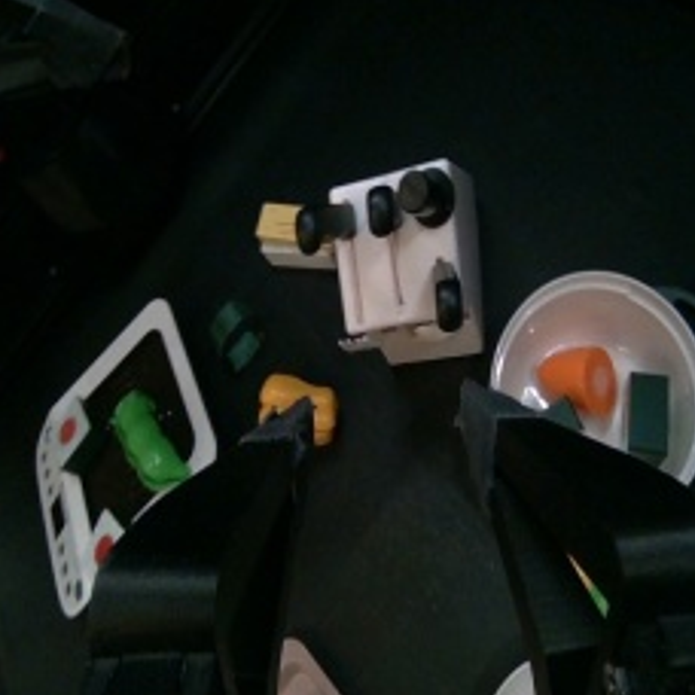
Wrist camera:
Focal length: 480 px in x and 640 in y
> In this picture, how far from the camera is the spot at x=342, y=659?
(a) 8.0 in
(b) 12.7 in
b
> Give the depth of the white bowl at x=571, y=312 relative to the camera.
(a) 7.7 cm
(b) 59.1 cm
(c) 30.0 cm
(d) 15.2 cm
c
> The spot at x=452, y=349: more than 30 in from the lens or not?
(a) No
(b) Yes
a
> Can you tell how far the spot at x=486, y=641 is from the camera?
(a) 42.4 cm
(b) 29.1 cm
b
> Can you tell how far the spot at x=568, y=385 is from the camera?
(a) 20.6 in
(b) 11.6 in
b
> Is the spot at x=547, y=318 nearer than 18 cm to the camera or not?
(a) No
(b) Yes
a
